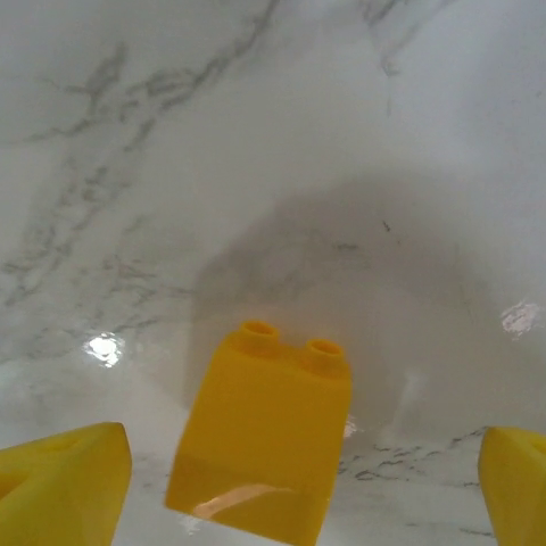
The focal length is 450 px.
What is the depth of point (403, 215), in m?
0.105
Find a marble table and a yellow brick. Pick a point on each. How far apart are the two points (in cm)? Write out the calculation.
Marble table: at (452, 170), depth ≈ 10.3 cm
Yellow brick: at (261, 439), depth ≈ 9.0 cm
Difference in the image plane ≈ 7.1 cm
Depth difference = 10.3 - 9.0 = 1.3 cm
Distance = √(difference in the image plane² + depth difference²) = √(7.1² + 1.3²) = 7.2 cm
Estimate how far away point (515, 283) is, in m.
0.106
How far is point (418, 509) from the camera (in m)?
0.119
